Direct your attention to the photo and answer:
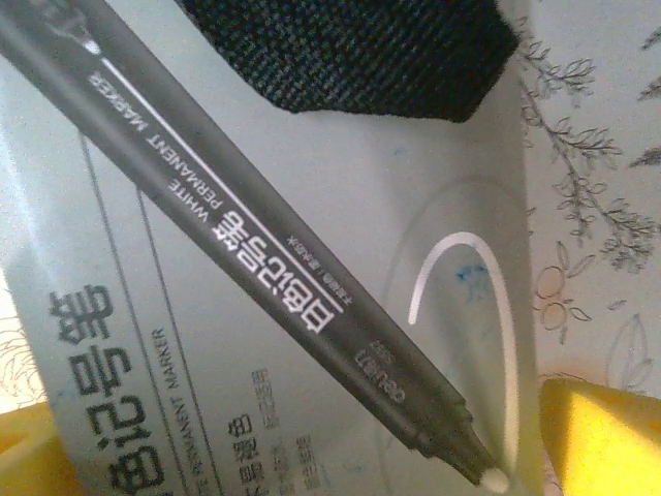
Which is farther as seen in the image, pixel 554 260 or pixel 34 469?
pixel 554 260

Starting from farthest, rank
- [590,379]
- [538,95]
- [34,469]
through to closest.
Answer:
1. [590,379]
2. [538,95]
3. [34,469]

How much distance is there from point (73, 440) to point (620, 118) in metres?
0.14

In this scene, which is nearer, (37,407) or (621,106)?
(37,407)

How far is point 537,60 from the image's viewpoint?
0.10m

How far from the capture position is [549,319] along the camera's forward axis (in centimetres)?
11.5

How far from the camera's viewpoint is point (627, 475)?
68 millimetres

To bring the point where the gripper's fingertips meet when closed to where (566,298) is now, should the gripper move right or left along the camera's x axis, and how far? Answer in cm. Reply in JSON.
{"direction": "right", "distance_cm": 6.6}

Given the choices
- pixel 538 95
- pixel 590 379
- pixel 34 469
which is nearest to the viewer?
pixel 34 469

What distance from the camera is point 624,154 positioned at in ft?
0.36

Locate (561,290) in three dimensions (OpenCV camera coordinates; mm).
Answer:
(65, 12, 114)

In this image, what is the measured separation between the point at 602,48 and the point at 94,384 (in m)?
0.14

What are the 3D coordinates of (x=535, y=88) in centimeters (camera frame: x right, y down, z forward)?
(5.1, -4.0, 10.1)

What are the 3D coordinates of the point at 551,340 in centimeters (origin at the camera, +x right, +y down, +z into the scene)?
(6.3, 2.7, 11.6)

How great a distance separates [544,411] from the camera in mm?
92

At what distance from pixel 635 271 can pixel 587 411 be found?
0.206ft

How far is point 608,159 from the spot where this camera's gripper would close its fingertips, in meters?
0.10

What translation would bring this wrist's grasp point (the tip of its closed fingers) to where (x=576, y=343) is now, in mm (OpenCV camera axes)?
(71, -7, 26)

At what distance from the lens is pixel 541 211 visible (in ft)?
0.35

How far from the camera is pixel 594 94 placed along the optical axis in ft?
0.34

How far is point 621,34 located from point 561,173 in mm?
38

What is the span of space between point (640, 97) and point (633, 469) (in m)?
0.09

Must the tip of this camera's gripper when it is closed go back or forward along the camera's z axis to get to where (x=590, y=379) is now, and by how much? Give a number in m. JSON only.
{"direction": "forward", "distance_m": 0.029}

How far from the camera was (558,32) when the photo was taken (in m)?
0.10

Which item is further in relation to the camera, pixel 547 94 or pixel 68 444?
pixel 547 94

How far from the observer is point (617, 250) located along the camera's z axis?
4.55 inches

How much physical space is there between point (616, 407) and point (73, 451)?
95mm
